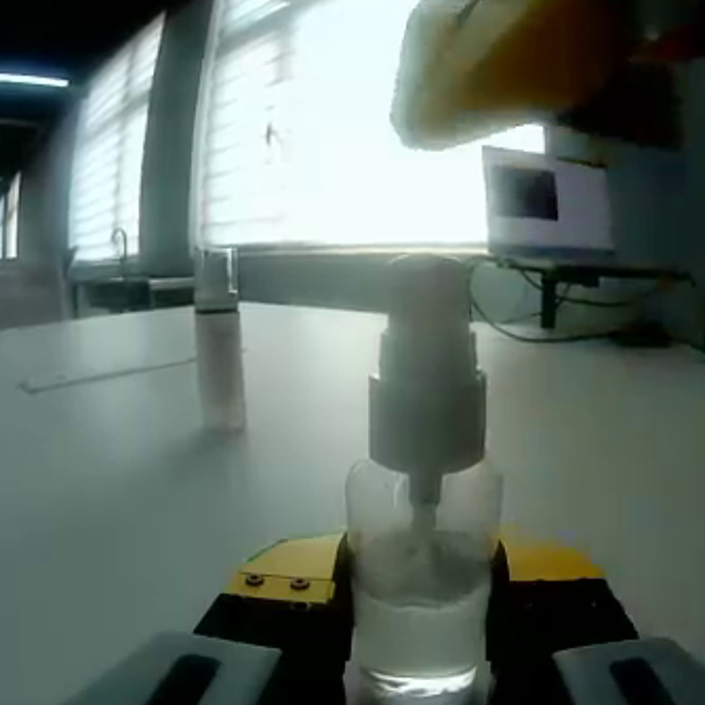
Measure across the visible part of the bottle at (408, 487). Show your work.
True size ≈ 3.0 cm
Edges: (348, 487), (499, 487)
Size in the image = 499 - 348 = 151 px
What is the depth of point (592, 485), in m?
0.212
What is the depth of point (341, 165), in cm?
154.0
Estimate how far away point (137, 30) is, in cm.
248.0
